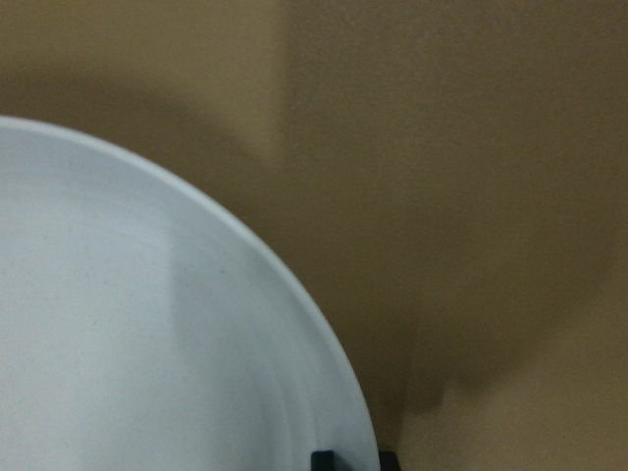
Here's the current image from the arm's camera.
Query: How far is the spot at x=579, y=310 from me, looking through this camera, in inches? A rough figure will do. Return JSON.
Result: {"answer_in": 6}
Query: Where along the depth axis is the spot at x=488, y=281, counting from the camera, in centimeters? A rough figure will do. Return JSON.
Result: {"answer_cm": 14}
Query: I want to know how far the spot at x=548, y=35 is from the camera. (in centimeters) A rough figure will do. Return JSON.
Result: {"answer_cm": 13}
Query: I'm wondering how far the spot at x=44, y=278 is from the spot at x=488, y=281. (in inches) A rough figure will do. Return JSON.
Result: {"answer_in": 6}
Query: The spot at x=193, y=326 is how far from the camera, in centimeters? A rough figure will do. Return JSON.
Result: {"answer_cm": 15}
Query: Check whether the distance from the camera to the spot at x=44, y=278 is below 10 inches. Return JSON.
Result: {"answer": true}
